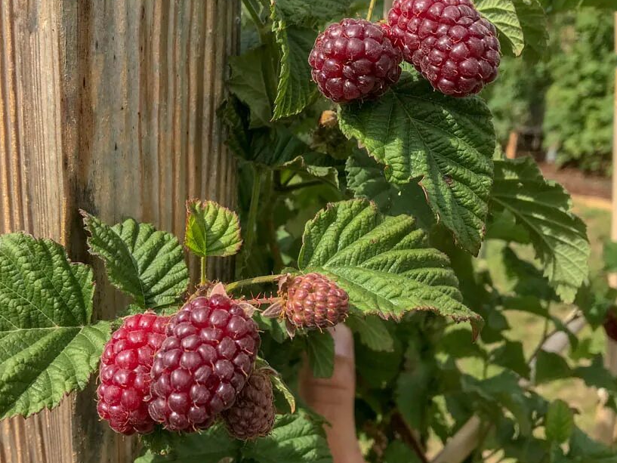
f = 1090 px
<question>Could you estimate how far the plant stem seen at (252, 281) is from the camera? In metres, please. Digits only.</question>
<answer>0.312</answer>
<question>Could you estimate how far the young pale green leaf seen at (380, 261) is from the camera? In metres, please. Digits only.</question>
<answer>0.314</answer>
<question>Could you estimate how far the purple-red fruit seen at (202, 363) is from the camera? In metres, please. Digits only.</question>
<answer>0.268</answer>
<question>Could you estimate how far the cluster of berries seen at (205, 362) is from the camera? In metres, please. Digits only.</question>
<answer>0.268</answer>
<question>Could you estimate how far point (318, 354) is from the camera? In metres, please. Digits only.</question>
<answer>0.362</answer>
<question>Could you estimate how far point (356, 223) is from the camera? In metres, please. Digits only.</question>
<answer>0.320</answer>
